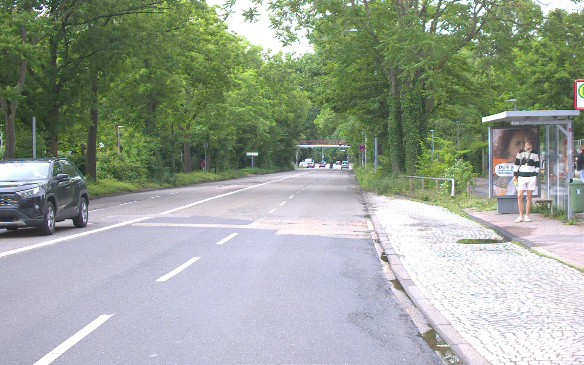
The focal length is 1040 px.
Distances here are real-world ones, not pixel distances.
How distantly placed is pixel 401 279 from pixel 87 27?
41.5 meters

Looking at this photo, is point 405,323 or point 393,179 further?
point 393,179

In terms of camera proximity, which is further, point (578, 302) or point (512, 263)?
point (512, 263)

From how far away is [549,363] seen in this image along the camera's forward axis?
804cm

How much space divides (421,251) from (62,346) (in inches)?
428

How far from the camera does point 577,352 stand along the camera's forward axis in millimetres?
8427

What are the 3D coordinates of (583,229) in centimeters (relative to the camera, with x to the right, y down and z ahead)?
(597, 102, 2118)

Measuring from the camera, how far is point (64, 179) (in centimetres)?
2255

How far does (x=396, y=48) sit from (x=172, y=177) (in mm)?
27197

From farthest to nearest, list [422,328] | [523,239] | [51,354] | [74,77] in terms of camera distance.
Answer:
[74,77] > [523,239] > [422,328] > [51,354]

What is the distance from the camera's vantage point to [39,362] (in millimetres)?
7860

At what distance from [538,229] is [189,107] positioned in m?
55.2

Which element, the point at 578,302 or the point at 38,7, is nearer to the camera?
the point at 578,302

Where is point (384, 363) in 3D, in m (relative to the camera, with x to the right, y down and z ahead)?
(0.74, 1.45, 8.24)

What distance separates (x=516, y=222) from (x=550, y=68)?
35.2 meters

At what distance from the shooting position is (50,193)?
21171 mm

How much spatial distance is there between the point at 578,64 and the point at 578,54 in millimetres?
1212

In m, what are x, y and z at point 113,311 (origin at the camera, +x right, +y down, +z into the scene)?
(-1.78, 1.33, 10.52)

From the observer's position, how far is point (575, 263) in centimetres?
1504

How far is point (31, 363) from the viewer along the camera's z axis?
7.92m

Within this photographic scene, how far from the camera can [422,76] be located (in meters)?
48.1

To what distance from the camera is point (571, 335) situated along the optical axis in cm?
925

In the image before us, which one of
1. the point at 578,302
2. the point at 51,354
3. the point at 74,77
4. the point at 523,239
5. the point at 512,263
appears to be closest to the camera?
the point at 51,354
